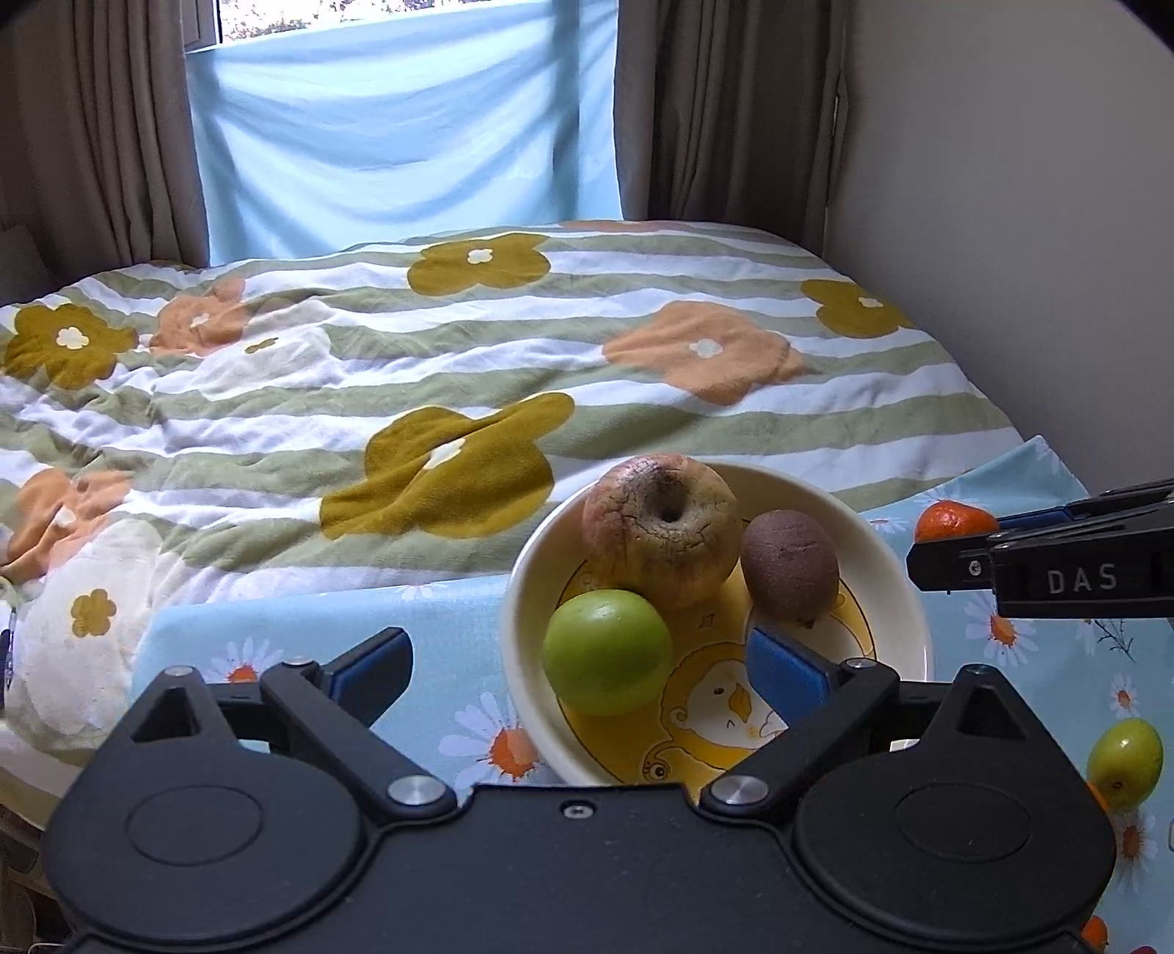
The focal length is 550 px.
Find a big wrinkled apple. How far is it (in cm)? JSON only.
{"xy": [660, 531], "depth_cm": 22.3}
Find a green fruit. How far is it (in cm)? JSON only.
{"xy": [608, 652], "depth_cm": 19.9}
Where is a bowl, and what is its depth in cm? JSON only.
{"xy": [891, 587], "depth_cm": 24.1}
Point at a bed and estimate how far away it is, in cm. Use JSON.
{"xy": [513, 352], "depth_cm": 74.8}
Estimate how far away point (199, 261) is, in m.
1.109
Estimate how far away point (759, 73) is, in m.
0.957
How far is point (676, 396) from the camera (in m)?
0.655
